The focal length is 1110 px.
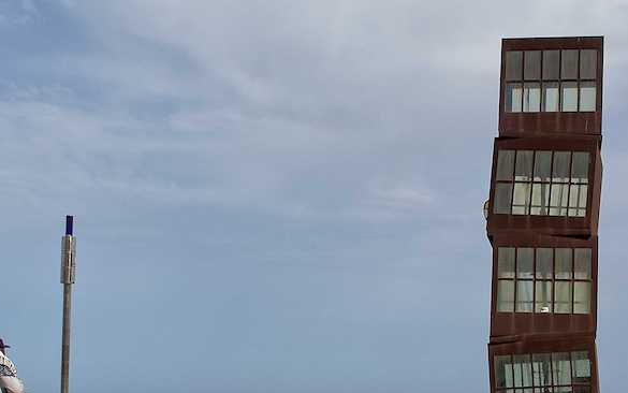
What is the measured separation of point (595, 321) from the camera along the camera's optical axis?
77.5 ft

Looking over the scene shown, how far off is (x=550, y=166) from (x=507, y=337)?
12.7ft

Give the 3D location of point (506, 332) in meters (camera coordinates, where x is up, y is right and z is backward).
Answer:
(-2.97, 4.22, -24.09)

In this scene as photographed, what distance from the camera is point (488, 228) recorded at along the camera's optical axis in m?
24.5

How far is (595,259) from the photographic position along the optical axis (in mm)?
23812

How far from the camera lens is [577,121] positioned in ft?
80.4

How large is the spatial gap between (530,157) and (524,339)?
13.2 feet

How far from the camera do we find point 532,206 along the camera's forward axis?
2435 cm

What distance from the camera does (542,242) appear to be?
24.2m

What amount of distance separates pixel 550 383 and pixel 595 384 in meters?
0.95

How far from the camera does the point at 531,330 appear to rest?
24.0 metres

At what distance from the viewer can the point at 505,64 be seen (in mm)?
24922

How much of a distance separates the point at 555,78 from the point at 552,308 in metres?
5.14

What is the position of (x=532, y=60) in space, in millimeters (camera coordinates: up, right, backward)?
(3032, 4900, -24849)

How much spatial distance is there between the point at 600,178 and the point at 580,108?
1621mm

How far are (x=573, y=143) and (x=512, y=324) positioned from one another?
4203mm

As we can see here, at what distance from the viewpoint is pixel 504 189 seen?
24.5m

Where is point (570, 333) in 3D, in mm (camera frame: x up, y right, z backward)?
(-2954, 5552, -23678)
